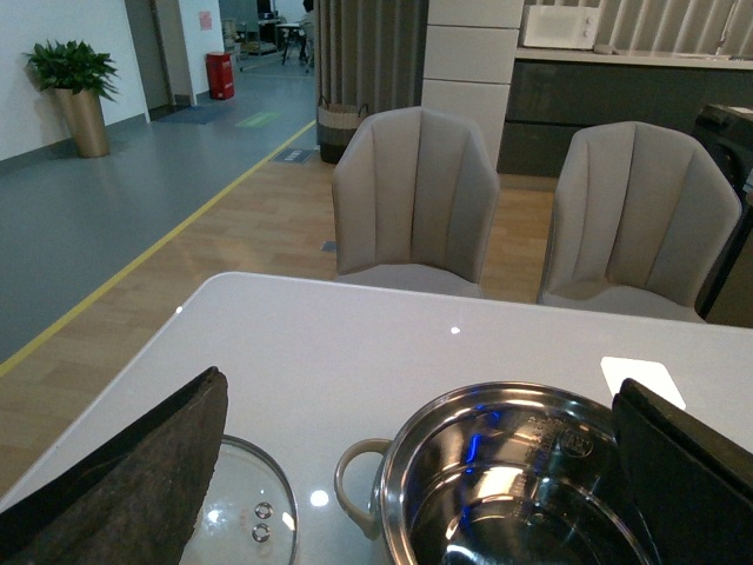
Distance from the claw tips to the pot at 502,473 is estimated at 0.366 metres.
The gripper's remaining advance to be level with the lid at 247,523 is 0.202 metres.
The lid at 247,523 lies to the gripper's left.
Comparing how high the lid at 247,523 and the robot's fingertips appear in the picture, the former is lower.
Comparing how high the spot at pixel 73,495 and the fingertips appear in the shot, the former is lower.
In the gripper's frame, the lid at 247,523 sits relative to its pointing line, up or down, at 0.353 metres down.
